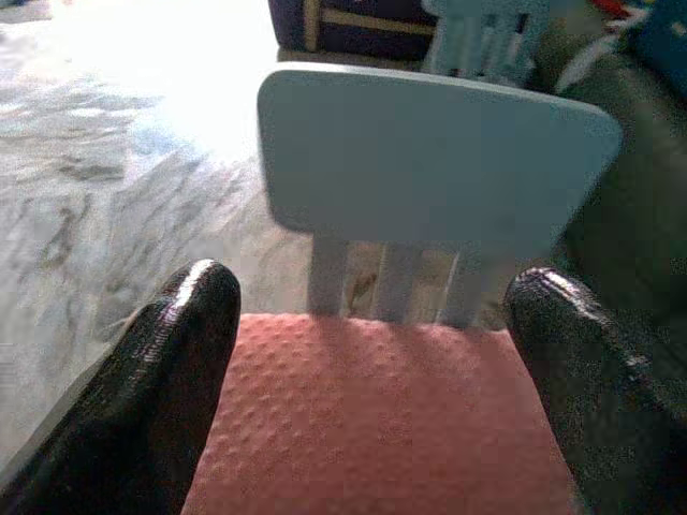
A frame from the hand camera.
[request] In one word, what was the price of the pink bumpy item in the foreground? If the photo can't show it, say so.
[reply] Unknown
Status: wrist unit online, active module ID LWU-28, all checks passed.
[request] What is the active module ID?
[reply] LWU-28
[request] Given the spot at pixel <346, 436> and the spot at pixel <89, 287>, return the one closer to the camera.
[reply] The spot at pixel <346, 436>
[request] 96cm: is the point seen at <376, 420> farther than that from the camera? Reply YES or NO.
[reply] NO
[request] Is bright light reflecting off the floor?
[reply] Yes, at the upper left.
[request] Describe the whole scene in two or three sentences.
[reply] Two dark, shiny gripper fingers sit on either side of a pink, bumpy surface in the foreground. Beyond them is a pale blue-grey chair-like back with slats, with another pale blue slatted piece farther back. The floor is a light, marbled surface, very bright at the upper left, and the right side of the scene is dark.
